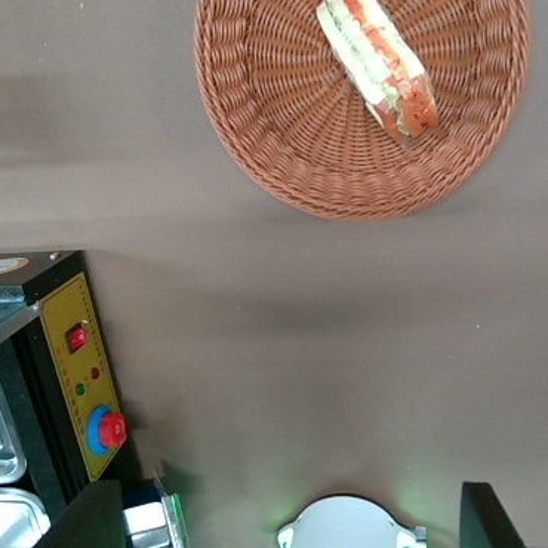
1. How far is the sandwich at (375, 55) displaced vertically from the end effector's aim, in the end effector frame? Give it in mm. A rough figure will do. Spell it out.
Up: two hundred two millimetres.
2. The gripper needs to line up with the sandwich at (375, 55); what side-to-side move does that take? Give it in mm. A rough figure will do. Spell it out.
Right: forty-four millimetres.
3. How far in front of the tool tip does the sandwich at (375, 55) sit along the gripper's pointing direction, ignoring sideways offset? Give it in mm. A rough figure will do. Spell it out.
Three hundred thirty-five millimetres.
